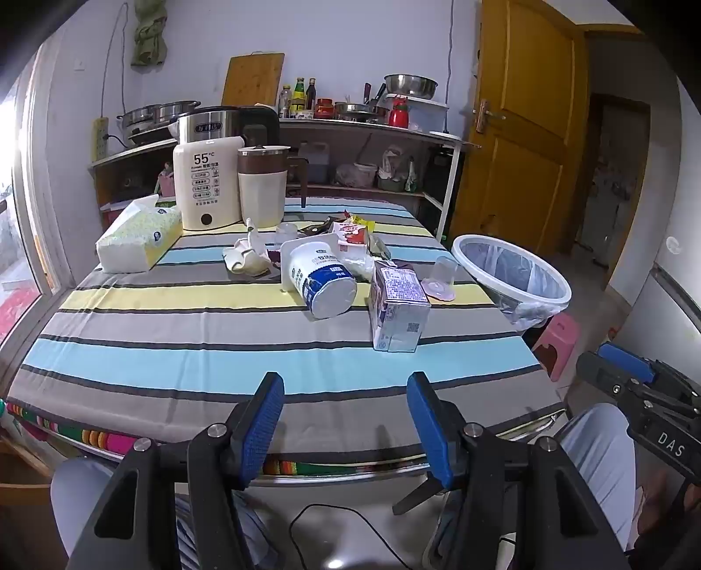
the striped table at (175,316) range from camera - 23.2 cm.
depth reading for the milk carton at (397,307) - 19.9 cm.
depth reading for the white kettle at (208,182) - 37.0 cm.
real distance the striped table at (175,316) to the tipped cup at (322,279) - 15.6 cm.
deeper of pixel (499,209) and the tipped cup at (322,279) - Pixel (499,209).
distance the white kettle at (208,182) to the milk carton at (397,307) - 37.8 cm.
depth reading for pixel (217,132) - 33.9 cm.
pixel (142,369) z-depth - 17.4 cm.
